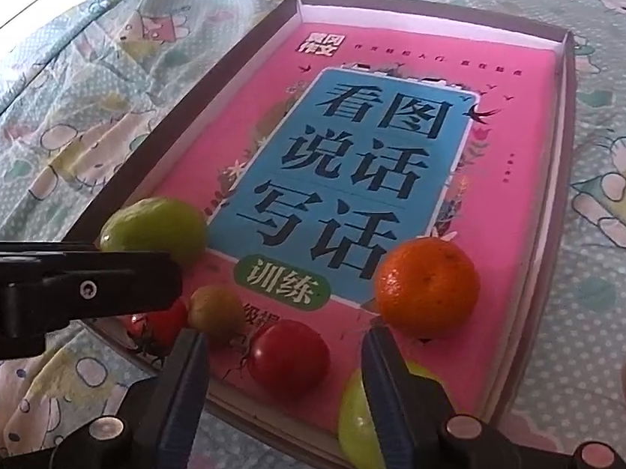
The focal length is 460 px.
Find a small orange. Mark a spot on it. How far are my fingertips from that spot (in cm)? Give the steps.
Where the fingertips would meet: pixel (292, 348), depth ≈ 12.9 cm
Small orange: pixel (425, 284), depth ≈ 16.8 cm
Forward = object depth - fingertip depth = 16.8 - 12.9 = 3.9 cm
Right of the fingertips ≈ 5.0 cm
Down from the fingertips ≈ -1.3 cm
Distance = √(forward² + right² + down²) = √(3.9² + 5.0² + (-1.3)²) = 6.5 cm
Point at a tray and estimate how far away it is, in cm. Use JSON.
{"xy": [358, 125], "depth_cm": 27.6}
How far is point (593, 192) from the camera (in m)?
0.216
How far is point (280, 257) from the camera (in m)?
0.229
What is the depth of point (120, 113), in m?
0.357
